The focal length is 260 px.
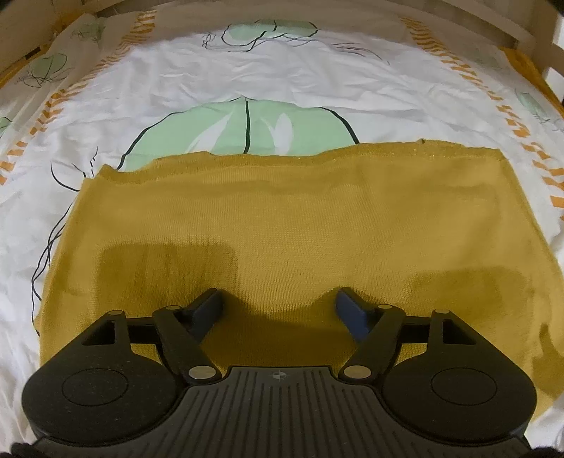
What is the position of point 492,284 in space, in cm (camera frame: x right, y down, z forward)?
(14.4, 3.3, 13.1)

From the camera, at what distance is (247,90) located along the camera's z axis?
28.7cm

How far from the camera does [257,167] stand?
20.5cm

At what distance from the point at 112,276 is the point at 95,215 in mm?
69

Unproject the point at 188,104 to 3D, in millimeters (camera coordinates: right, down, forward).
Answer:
(-109, -157, 274)

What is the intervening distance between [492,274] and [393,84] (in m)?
0.277

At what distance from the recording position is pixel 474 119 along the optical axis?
0.821 feet

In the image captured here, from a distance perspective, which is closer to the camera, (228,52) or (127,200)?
(127,200)

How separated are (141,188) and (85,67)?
23.39 inches

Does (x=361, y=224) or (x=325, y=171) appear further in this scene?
(x=325, y=171)

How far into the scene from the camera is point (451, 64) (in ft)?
1.274

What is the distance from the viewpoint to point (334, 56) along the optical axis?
1.092ft

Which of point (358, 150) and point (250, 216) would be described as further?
point (358, 150)

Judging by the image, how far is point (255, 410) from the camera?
4.6cm

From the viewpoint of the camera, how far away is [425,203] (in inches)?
6.72

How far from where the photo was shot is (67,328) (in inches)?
4.82

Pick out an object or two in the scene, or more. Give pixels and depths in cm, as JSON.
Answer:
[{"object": "bed sheet", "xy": [246, 80], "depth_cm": 30.6}, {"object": "mustard knit garment", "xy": [282, 225], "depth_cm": 16.9}]

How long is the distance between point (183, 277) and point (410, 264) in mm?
139
